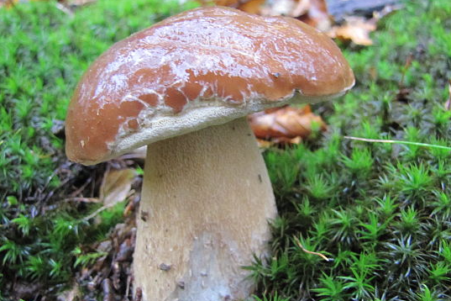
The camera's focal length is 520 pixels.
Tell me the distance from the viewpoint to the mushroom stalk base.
217 millimeters
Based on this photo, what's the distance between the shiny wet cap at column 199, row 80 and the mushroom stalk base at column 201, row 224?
71 millimeters
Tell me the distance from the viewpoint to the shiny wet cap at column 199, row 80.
171 millimeters
